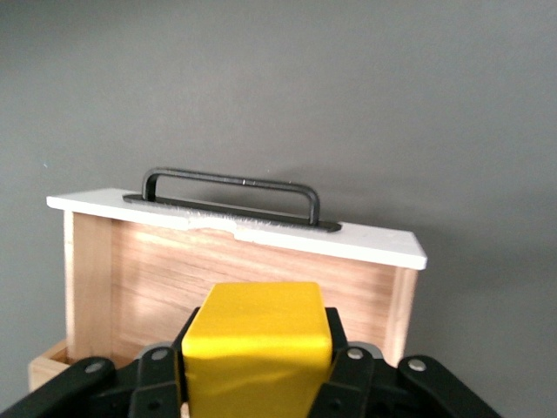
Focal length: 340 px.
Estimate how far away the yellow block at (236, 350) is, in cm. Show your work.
Actual size ≈ 4.8 cm
Edges: (183, 350), (331, 350)
Size in the image = 331 − 183 = 148 px
Depth = focal length × actual size ÷ size in the image = 340 × 4.8 ÷ 148 = 11.0 cm
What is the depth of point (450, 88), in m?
0.36
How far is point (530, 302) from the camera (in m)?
0.39
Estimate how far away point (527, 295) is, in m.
0.39
